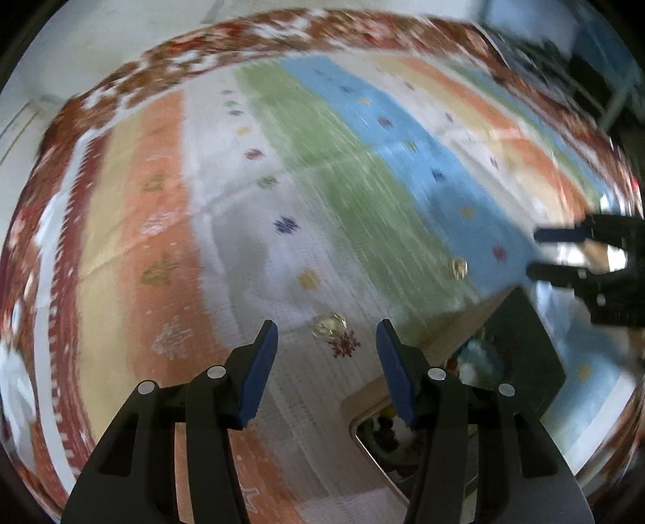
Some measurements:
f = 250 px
1. Estimate the distance between the camera and the spot at pixel (529, 254).
21.7 centimetres.
2. what is distance of the spot at pixel (508, 269) to the camera
21.3 centimetres.
3. Say which is more distant from the camera: the spot at pixel (471, 252) or the spot at pixel (302, 384).
The spot at pixel (471, 252).
4. If you measured from the camera, would the spot at pixel (404, 432) or the spot at pixel (487, 255) be closer?
The spot at pixel (404, 432).
